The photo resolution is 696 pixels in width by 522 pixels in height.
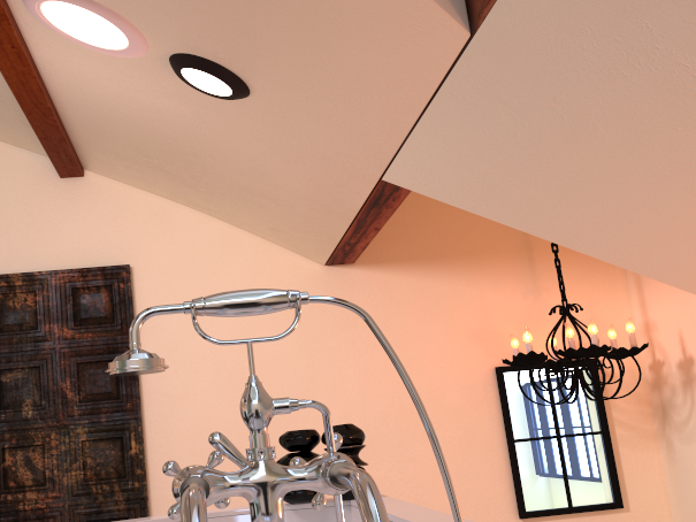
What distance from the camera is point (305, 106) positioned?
2692 mm

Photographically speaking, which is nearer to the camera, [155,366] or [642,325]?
[155,366]

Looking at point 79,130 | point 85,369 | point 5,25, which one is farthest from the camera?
point 85,369

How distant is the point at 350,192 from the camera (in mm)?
3259

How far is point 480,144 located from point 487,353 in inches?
91.0

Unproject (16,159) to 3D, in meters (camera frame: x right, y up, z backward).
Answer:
(-1.45, 0.45, -4.40)

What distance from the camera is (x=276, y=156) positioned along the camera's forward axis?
3225mm

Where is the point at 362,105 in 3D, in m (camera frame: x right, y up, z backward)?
(0.04, 0.39, -2.52)

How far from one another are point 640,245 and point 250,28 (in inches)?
39.3

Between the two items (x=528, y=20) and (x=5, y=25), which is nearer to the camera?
(x=528, y=20)

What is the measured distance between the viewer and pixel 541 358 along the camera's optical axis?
13.1 feet

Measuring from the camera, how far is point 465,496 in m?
4.36

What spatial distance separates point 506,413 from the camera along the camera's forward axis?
4424mm

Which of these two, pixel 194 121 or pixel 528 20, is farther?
pixel 194 121

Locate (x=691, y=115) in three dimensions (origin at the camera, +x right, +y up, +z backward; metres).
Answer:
(0.54, 0.23, -1.62)

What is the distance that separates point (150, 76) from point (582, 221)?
1389 millimetres

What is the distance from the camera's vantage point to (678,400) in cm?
428

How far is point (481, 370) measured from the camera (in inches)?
176

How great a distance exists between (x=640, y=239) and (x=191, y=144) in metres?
1.84

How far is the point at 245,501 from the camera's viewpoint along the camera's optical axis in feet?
13.9

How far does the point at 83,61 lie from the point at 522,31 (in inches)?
64.9

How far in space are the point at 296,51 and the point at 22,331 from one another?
7.61ft

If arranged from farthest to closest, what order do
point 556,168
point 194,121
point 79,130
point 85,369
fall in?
point 85,369
point 79,130
point 194,121
point 556,168
